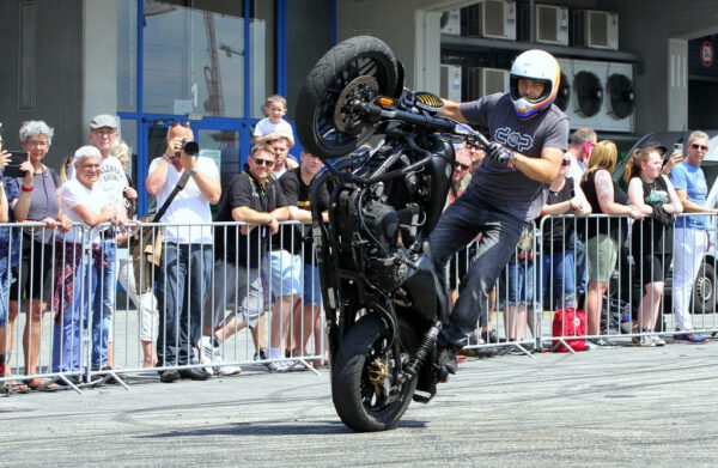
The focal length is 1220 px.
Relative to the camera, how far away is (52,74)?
50.0ft

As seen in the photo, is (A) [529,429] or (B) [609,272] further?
(B) [609,272]

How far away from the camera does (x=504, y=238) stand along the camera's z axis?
7062mm

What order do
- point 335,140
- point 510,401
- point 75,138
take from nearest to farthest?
point 335,140, point 510,401, point 75,138

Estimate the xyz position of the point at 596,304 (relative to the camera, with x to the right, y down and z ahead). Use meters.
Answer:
(2.24, 0.67, 11.53)

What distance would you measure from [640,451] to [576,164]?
6.49 m

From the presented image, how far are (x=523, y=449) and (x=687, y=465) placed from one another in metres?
0.78

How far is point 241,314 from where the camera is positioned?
10.1 meters

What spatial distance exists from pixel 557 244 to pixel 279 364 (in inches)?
117

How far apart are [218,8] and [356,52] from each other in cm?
1118

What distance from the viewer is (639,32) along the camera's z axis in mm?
22812

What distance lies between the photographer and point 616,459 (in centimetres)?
564

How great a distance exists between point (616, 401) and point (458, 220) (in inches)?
65.0

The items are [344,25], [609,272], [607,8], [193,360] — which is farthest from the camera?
[607,8]

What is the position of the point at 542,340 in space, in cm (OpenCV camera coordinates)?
(167, 97, 1116)

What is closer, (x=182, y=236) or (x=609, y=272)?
(x=182, y=236)

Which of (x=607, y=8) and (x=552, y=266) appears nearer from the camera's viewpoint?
(x=552, y=266)

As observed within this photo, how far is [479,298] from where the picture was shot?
6.86 m

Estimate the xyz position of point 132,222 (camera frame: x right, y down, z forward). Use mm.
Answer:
(-1773, -94, 9570)

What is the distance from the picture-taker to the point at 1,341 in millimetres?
9078

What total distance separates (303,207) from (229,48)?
7179 mm

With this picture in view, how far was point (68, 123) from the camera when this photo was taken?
15023mm

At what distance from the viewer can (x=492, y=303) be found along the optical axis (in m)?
11.4
